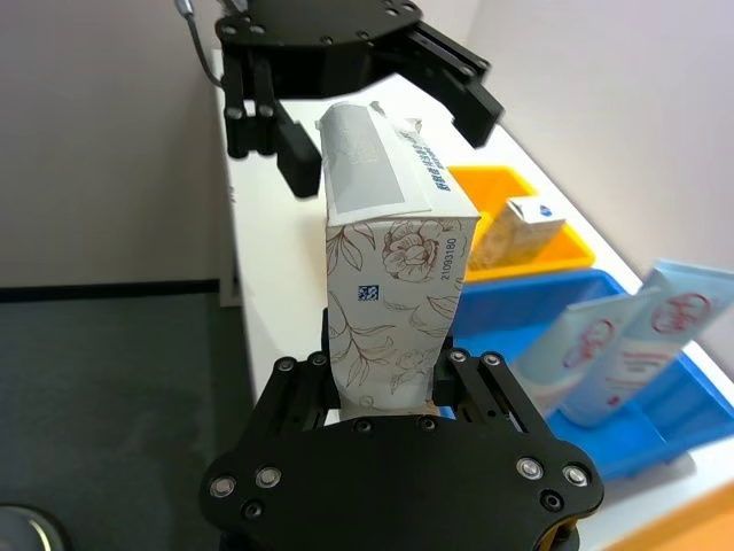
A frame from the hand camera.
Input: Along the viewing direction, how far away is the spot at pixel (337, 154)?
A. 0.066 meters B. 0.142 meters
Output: B
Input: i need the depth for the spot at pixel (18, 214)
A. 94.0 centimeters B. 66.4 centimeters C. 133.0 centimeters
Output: A
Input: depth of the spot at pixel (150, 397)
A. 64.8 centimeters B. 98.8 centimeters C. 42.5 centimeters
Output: B
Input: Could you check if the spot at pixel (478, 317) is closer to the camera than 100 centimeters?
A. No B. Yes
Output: B
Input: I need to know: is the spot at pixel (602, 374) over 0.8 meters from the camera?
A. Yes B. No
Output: B
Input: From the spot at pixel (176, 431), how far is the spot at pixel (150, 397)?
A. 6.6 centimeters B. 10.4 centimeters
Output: B
